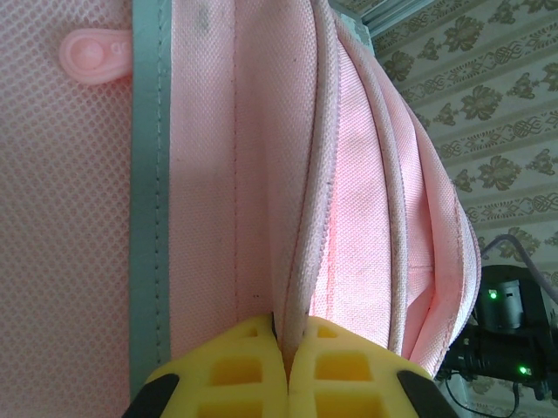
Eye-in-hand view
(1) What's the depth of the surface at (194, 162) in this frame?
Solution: about 100 millimeters
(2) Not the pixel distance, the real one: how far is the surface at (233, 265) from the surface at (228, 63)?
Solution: about 60 millimeters
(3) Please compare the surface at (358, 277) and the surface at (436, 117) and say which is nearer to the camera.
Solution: the surface at (358, 277)
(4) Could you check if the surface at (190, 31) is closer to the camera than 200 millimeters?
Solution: yes
